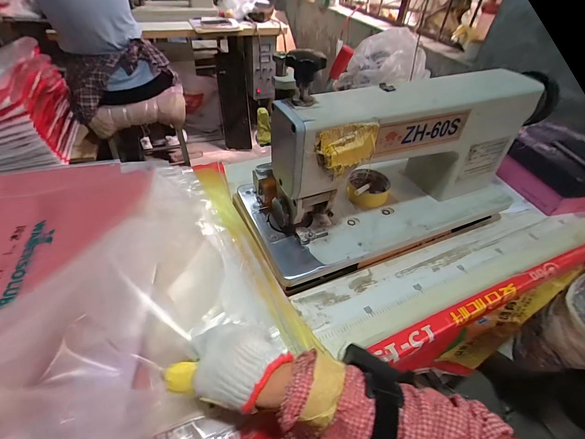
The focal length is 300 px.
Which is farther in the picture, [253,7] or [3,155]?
[253,7]

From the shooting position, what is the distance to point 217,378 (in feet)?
0.90

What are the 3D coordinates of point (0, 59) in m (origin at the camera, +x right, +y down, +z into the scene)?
(-1.232, -0.674, 1.283)

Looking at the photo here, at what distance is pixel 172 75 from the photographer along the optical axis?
1.50 m

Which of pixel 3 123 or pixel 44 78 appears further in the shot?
pixel 44 78

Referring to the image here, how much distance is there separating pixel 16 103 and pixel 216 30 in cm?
100.6

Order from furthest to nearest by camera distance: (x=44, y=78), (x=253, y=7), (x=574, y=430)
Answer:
(x=253, y=7) > (x=44, y=78) > (x=574, y=430)

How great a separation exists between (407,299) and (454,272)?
0.12 meters

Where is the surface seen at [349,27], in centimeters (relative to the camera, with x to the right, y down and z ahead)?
(34.6, -116.5, 184.4)

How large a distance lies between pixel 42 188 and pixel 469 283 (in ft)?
2.49

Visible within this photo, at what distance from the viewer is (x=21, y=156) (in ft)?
4.10

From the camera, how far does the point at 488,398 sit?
1093 millimetres

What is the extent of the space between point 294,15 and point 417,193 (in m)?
2.39

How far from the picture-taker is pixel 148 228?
44.9 centimetres

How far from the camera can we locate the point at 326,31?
6.774 ft

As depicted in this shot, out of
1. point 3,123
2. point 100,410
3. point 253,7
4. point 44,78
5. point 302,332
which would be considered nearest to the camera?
point 100,410

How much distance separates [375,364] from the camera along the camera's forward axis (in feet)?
1.10

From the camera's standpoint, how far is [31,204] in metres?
0.50

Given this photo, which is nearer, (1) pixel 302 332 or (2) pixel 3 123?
(1) pixel 302 332

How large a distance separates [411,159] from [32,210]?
2.225ft

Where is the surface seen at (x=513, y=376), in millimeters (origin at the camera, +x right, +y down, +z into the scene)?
(716, 508, 985)

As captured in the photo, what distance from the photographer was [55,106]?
1434 millimetres

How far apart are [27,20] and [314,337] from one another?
6.482 ft
